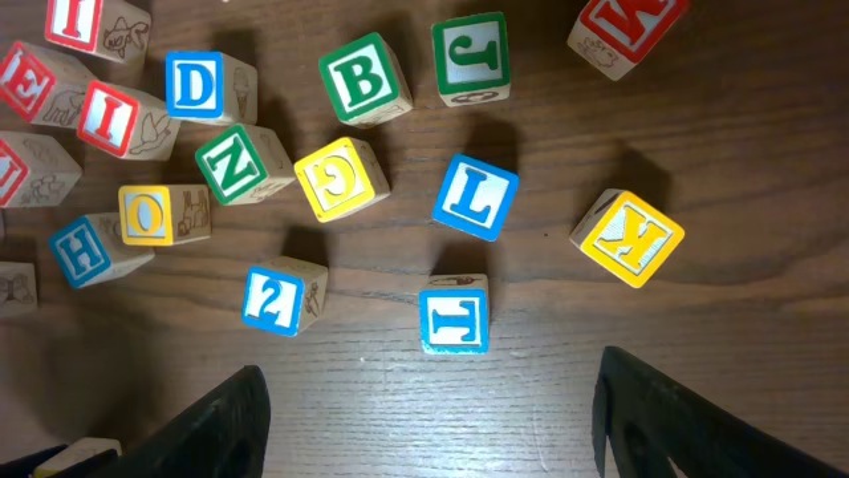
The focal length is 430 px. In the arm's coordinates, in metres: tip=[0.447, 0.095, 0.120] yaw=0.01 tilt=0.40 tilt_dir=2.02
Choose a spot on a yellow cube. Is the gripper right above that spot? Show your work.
Yellow cube: at (340, 174)
Going straight down, the gripper lands at: (460, 300)
Gap right in the image ≈ -0.054 m
Gap up in the image ≈ 0.056 m
Image right, in the arm's axes = (cos(yaw), sin(yaw)) = (cos(0.01), sin(0.01)) = (1.000, 0.010)
Image up, in the arm's axes = (-sin(yaw), cos(yaw)) = (-0.010, 1.000)
Move = gap right · image right + gap up · image up = -0.054 · (1.000, 0.010) + 0.056 · (-0.010, 1.000) = (-0.055, 0.055) m
Goal = tip + move = (0.447, 0.095) + (-0.055, 0.055) = (0.392, 0.150) m
Length of the move = √((-0.055)² + 0.055²) = 0.078 m
Lined up (within 0.02 m)? 0.078 ≥ 0.02, so no
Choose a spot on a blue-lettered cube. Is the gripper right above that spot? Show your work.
Blue-lettered cube: at (479, 186)
Going straight down, the gripper lands at: (460, 300)
Gap right in the image ≈ 0.007 m
Gap up in the image ≈ 0.050 m
Image right, in the arm's axes = (cos(yaw), sin(yaw)) = (cos(0.01), sin(0.01)) = (1.000, 0.010)
Image up, in the arm's axes = (-sin(yaw), cos(yaw)) = (-0.010, 1.000)
Move = gap right · image right + gap up · image up = 0.007 · (1.000, 0.010) + 0.050 · (-0.010, 1.000) = (0.007, 0.050) m
Goal = tip + move = (0.447, 0.095) + (0.007, 0.050) = (0.454, 0.145) m
Length of the move = √(0.007² + 0.050²) = 0.050 m
Lined up (within 0.02 m)? 0.050 ≥ 0.02, so no
